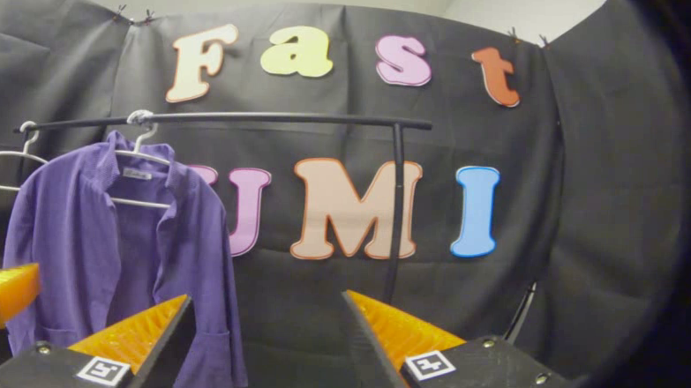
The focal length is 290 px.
### The surface at [65, 220] and the surface at [379, 212]: which is further from the camera?
The surface at [379, 212].

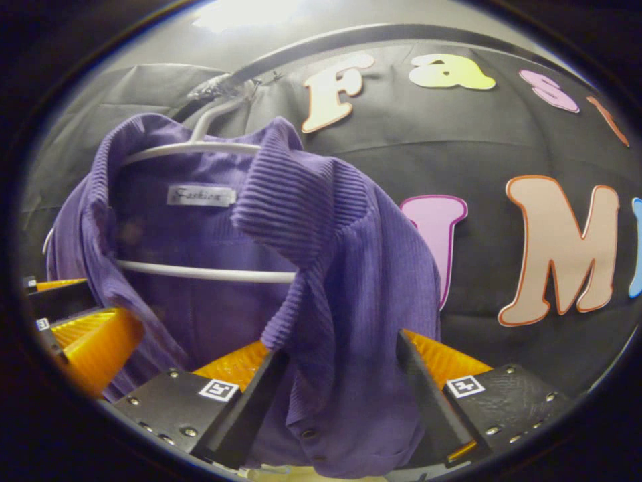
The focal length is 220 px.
### The surface at [413, 202] and the surface at [178, 322]: which is further from the camera?
The surface at [413, 202].

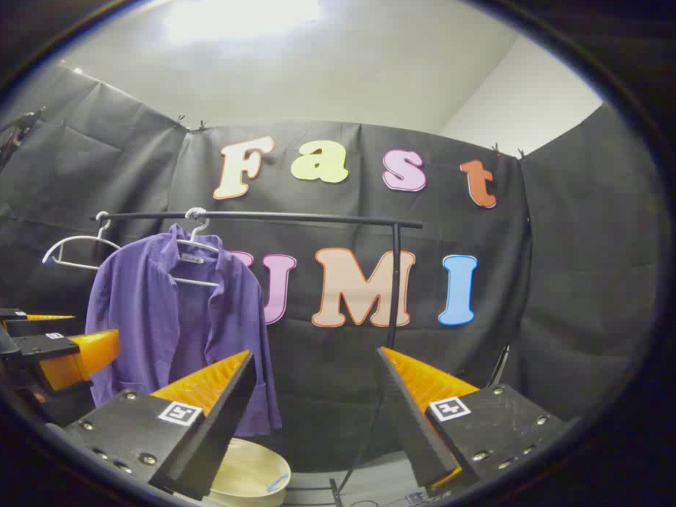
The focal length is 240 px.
### The surface at [266, 397] and the surface at [214, 123]: which is further from the camera?
The surface at [214, 123].

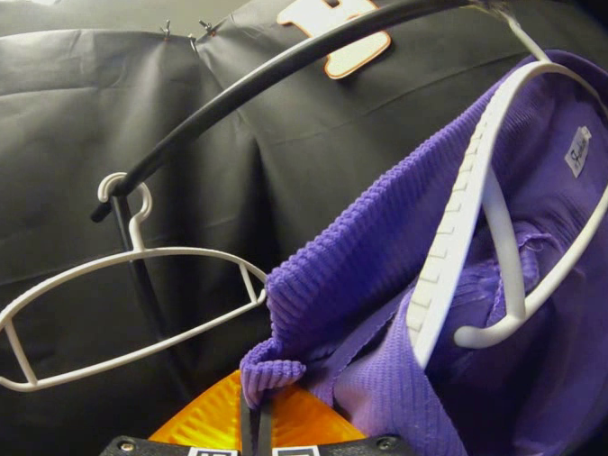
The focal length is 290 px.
### The surface at [219, 200] and the surface at [255, 61]: which is further from the camera?
The surface at [255, 61].

